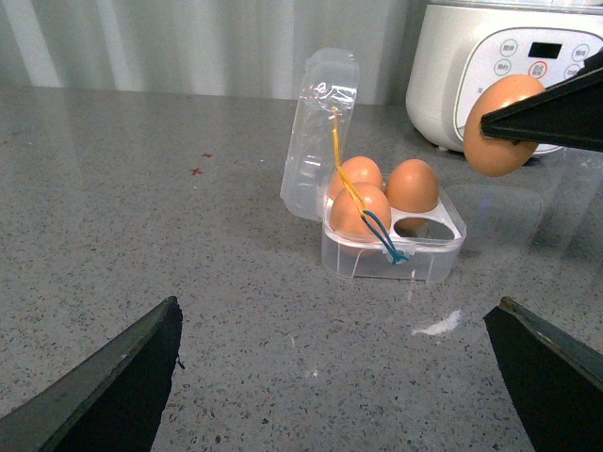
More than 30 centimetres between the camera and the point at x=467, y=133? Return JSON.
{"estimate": false}
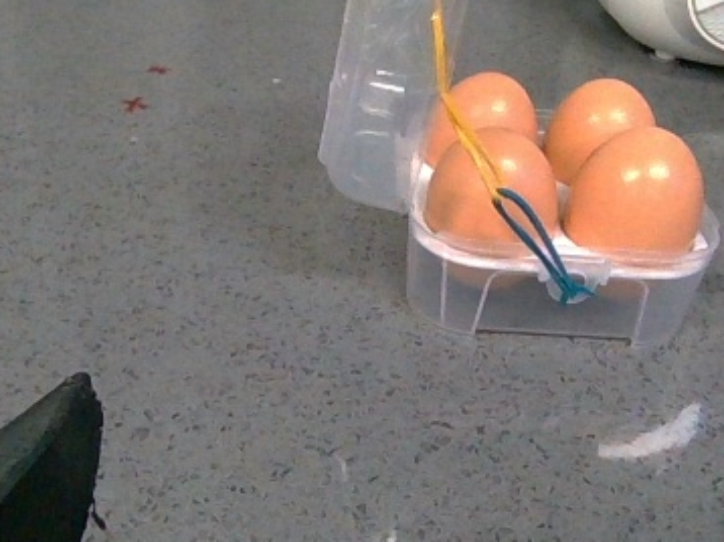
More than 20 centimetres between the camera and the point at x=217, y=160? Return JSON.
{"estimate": true}
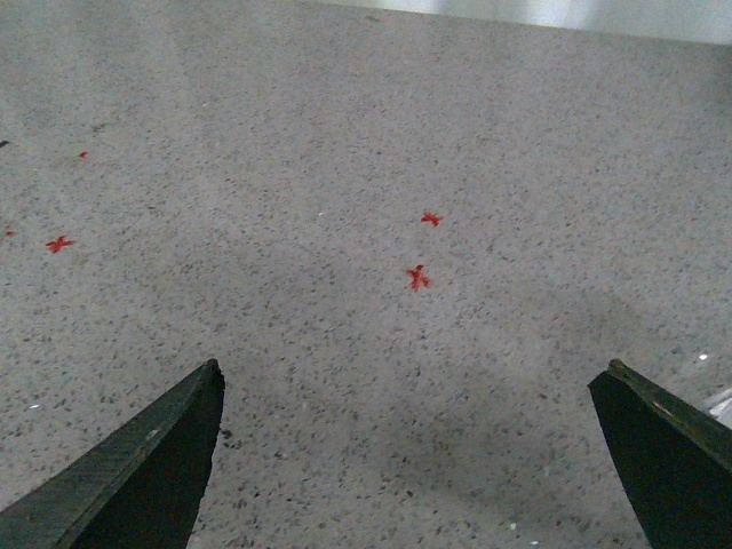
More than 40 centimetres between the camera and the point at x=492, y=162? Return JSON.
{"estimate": false}
